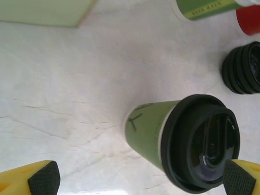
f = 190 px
How far must you still advance to be level with the cup at (181,141) (cm)? Spell it out.
Answer: Five centimetres
The cup at (181,141) on the left side of the tool? Yes or no?
Answer: No
